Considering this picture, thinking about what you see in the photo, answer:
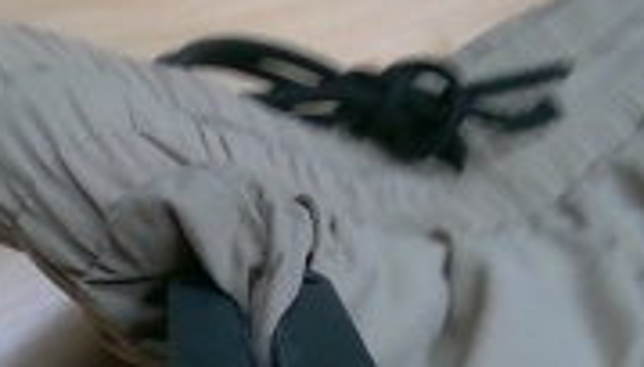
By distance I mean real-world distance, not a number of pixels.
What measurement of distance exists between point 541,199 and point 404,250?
0.207 feet

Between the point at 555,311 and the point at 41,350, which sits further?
the point at 555,311

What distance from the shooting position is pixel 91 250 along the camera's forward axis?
0.358 feet

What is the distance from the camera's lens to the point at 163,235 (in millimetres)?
108

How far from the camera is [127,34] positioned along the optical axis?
0.241m

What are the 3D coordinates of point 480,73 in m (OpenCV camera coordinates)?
(0.051, -0.036, 0.287)

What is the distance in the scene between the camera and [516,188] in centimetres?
25.6

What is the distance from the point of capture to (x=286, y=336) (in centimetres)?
9.3

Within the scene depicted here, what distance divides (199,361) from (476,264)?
0.499 feet

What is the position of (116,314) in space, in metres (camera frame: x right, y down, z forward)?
(-0.030, 0.019, 0.111)

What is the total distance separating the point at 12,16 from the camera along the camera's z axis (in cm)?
22.9

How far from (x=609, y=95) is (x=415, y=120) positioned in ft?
0.302

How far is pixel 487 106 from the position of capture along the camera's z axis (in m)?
0.274

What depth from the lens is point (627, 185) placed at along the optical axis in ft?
0.903

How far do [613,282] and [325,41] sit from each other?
0.116m

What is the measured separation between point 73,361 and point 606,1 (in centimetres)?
26.0

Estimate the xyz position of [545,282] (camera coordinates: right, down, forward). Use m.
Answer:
(0.060, 0.028, 0.232)

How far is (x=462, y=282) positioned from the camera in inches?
8.67
